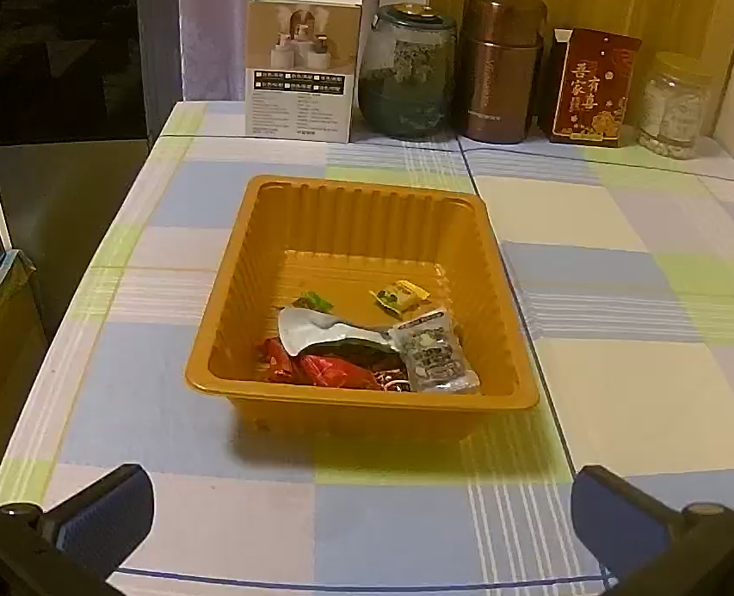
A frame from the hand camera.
Prompt: How far is pixel (395, 490) to pixel (119, 377), in cm?
Response: 21.9 cm

Prompt: i need the depth for pixel (328, 200)
Give it in cm.
Response: 57.8 cm

Prompt: Distance between pixel (433, 421) and pixel (328, 200) please
Give it in cm.
Response: 25.5 cm

Prompt: With pixel (299, 246) as zero, what's the depth of pixel (44, 340), in cm?
Response: 58.9 cm

Prompt: camera to pixel (433, 421) distance pls
Give it in cm.
Response: 40.1 cm

Prompt: So how far away from us is pixel (729, 414) in this picture, in cm?
Response: 46.3 cm

Prompt: how far is pixel (299, 246) from pixel (44, 340) in real life
Give it in cm.
Response: 84.2 cm

Prompt: Give me the depth of pixel (395, 490). Give it in cm.
Response: 39.7 cm

